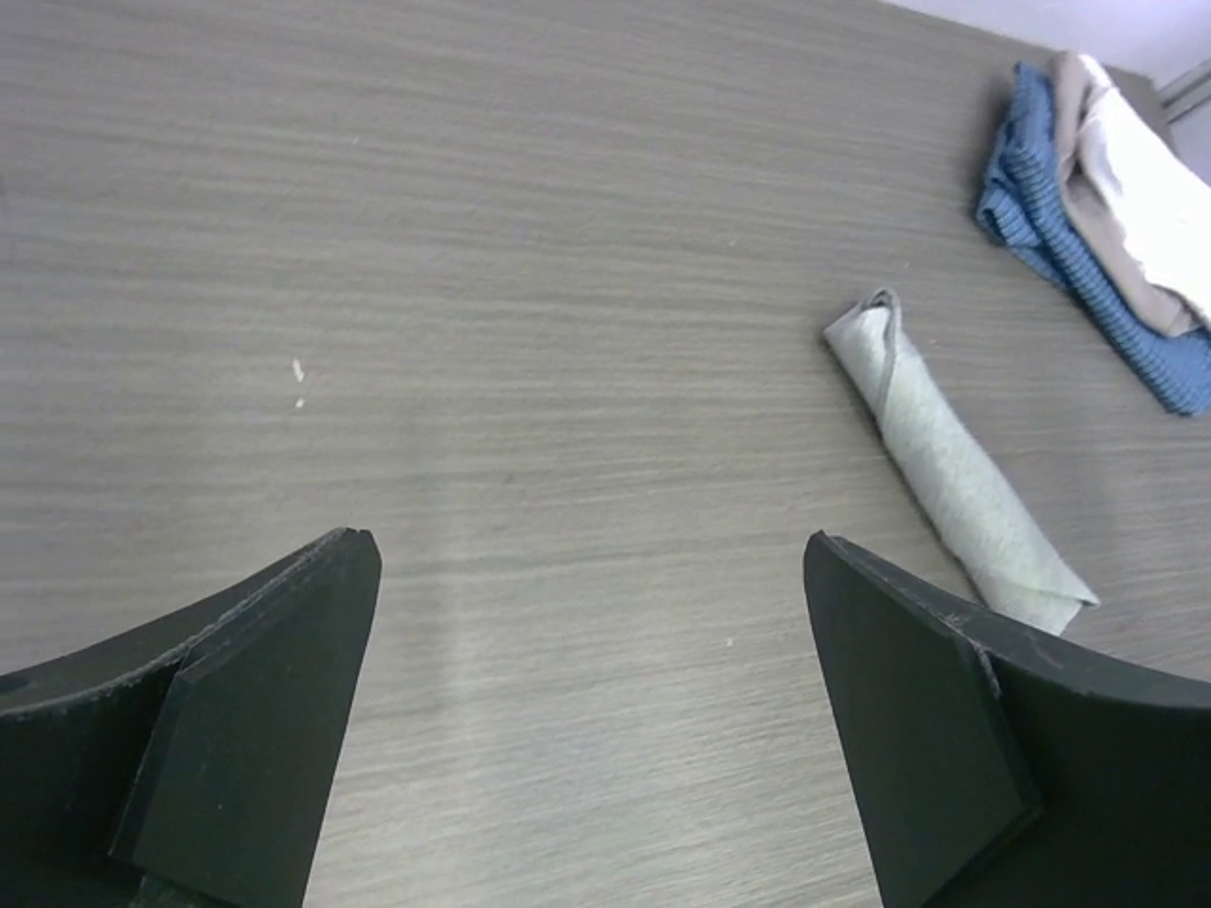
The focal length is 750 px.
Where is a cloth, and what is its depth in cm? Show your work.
Pixel: (1018, 209)
Edges: (999, 130), (1179, 413)
Size in pixels = √((1179 - 999)² + (413 - 130)²) = 335 px
True size ≈ 28.9 cm
Depth = focal length × true size / size in pixels = 750 × 28.9 / 335 = 64.7 cm
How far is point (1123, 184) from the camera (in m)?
0.600
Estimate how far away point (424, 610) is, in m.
0.367
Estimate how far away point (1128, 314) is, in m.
0.619
